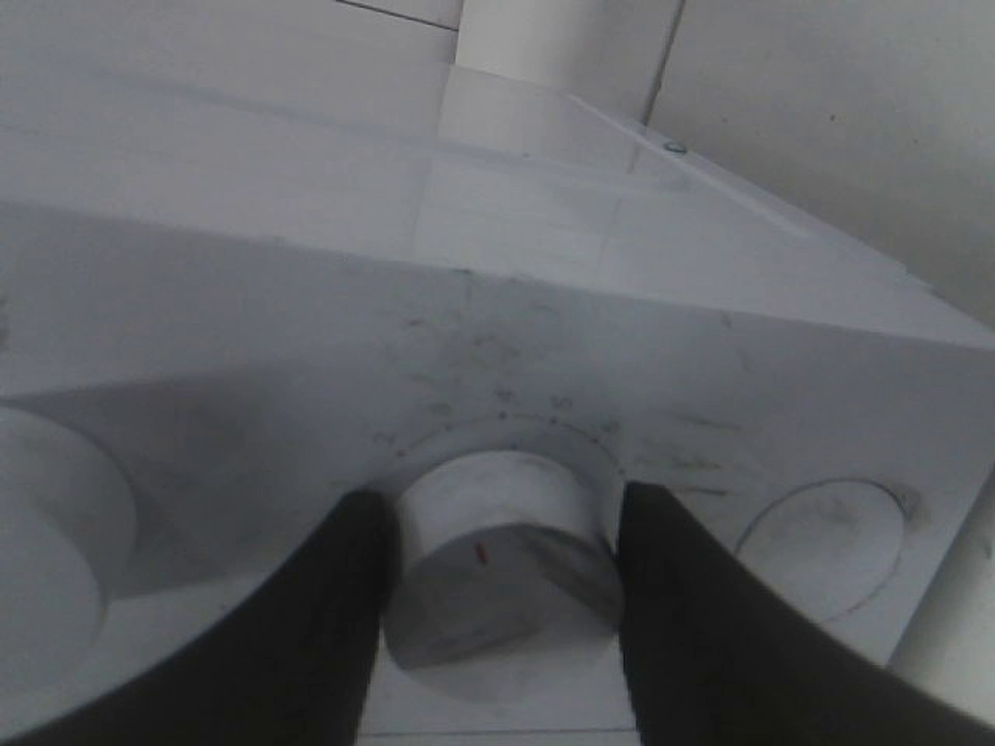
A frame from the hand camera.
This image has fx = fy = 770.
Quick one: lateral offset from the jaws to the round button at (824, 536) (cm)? 6.3 centimeters right.
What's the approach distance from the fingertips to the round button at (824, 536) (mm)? 23 millimeters.
